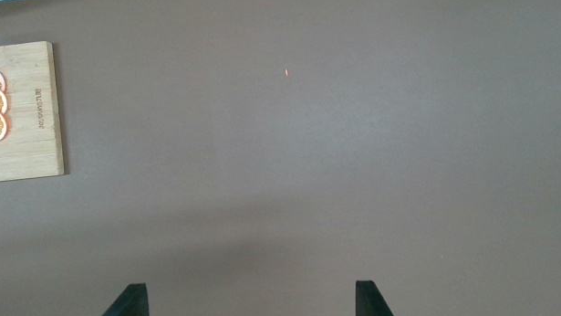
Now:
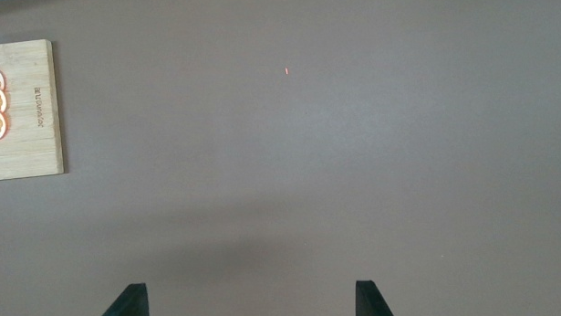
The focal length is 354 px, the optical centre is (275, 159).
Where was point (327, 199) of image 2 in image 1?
[326, 200]
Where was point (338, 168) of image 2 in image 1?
[338, 169]
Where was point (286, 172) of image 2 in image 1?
[286, 172]
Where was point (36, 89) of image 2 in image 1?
[37, 91]
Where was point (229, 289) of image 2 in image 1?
[229, 289]
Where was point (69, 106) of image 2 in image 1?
[70, 107]
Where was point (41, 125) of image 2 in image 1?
[42, 126]
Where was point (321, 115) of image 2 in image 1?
[321, 116]
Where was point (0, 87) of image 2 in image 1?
[1, 88]
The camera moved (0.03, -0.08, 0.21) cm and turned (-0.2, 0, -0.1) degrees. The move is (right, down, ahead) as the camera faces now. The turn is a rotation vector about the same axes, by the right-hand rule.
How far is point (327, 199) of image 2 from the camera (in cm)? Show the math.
Match in image 1: (326, 200)
Lens distortion: small
With the camera's turn undone = (326, 200) rotated by (0.2, 0, 0.1) degrees = (326, 199)
Disparity in x = 326 - 327 = -1 px, too small to triangulate
Estimated depth ≈ 60.5 cm
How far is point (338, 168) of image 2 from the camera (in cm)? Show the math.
Match in image 1: (338, 169)
Lens distortion: small
With the camera's turn undone = (338, 169) rotated by (0.2, 0, 0.1) degrees = (338, 168)
Disparity in x = 338 - 338 = 0 px, too small to triangulate
Estimated depth ≈ 60.4 cm
